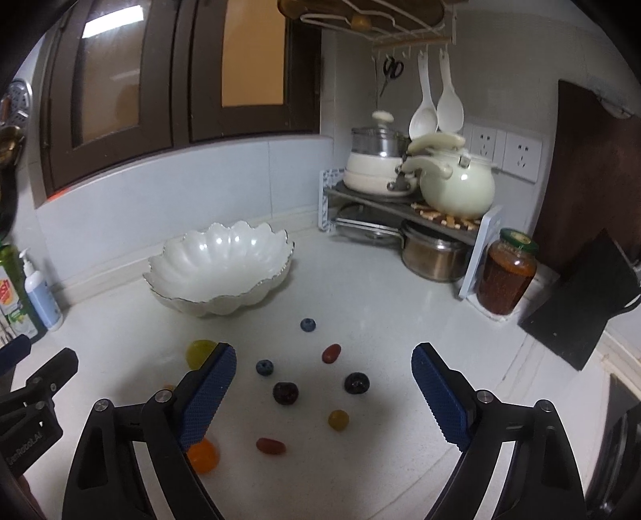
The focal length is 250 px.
**The oblong red fruit at <271, 445> is how far from the camera?**
approximately 0.201 meters

**Pick the nearer of the blueberry at <264, 367> and the scalloped white bowl at <160, 263>.**
the blueberry

**What distance is the small yellow berry at <339, 419> from the camera at?**
approximately 0.227 meters

**depth of the corner rack at <400, 208>**
approximately 0.458 meters

**Where along the depth axis is the jar at <506, 275>, counting from the camera?**
approximately 0.336 meters

**Out of point <151, 395> and the white countertop at <381, 303>, which is closer in?**
point <151, 395>

**How far off is point <411, 415> from whoever took this picture?**
approximately 0.241 meters

